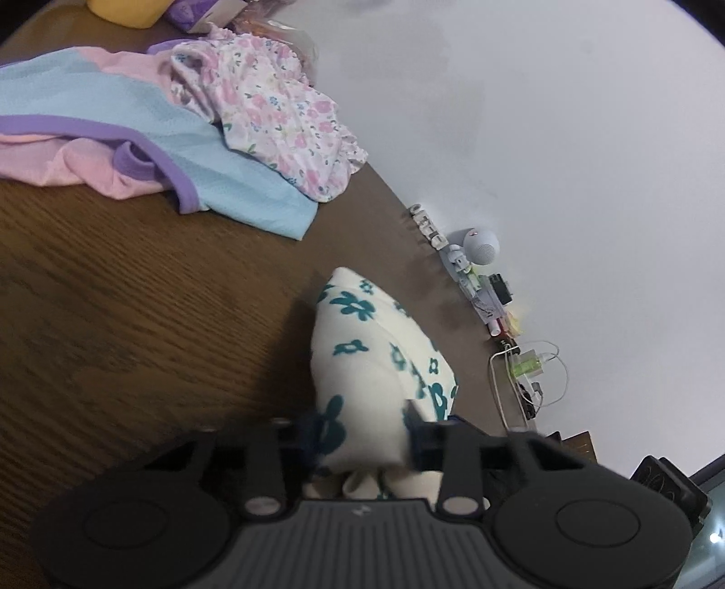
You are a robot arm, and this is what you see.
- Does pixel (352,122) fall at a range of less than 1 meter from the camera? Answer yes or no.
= Yes
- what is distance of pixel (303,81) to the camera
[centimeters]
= 36.0
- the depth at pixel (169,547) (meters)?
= 0.044
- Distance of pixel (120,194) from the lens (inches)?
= 4.8
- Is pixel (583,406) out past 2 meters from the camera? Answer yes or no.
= No
